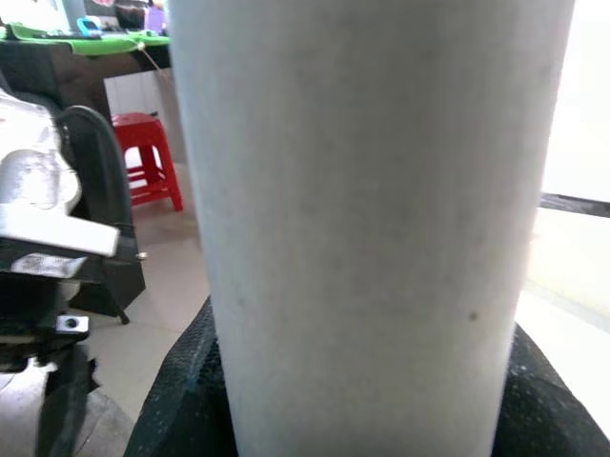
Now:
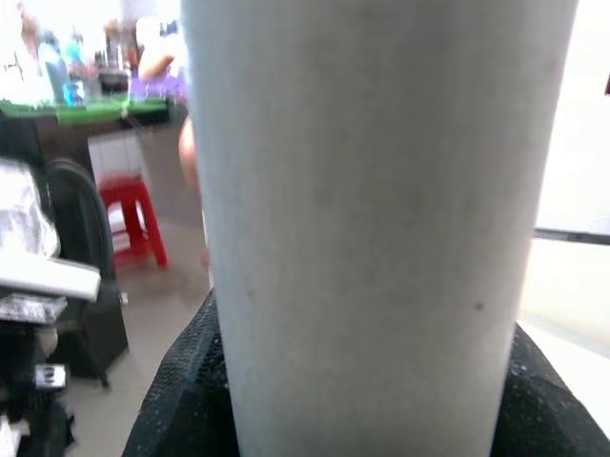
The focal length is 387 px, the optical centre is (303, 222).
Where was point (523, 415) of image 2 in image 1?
on the gripper
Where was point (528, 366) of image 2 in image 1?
on the gripper
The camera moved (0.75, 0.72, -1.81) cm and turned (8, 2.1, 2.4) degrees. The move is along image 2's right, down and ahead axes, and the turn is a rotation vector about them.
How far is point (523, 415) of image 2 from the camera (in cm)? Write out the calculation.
In image 1: it moves with the camera, so can't triangulate
Depth by eye: about 5.9 cm
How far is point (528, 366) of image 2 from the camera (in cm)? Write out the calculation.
In image 1: it moves with the camera, so can't triangulate
Depth by eye: about 6.3 cm
